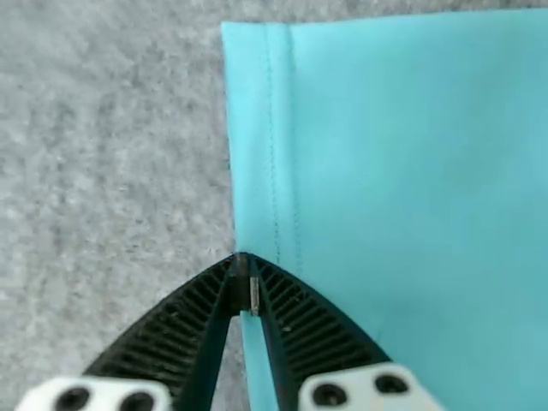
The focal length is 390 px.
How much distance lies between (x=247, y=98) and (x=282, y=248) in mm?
49

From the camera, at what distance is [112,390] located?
0.074 metres

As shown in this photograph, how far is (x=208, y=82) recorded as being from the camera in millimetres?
121

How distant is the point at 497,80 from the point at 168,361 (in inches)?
4.82

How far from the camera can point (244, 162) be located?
0.125 meters

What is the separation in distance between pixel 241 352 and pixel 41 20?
0.401 ft

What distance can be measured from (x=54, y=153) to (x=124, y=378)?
77 mm

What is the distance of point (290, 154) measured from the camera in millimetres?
124

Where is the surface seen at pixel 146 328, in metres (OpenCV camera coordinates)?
(-0.028, 0.030, 0.093)

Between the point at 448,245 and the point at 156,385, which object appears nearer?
the point at 156,385

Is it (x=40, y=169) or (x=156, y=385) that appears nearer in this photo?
(x=156, y=385)

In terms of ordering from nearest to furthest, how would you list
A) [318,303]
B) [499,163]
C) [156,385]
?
[156,385] < [318,303] < [499,163]

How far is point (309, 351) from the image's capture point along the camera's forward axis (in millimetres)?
85

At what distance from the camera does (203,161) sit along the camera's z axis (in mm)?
124

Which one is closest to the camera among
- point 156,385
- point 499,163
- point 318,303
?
point 156,385

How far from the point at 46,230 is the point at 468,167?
0.137m

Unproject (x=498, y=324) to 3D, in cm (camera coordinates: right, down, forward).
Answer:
(7.9, 4.2, 13.2)

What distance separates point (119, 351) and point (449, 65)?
4.73 inches

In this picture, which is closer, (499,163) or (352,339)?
(352,339)

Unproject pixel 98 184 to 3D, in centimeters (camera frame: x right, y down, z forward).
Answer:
(-5.3, -0.5, 12.5)

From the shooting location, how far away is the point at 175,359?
0.279 feet

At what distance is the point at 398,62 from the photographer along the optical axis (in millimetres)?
119

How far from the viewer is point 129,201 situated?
4.97 inches
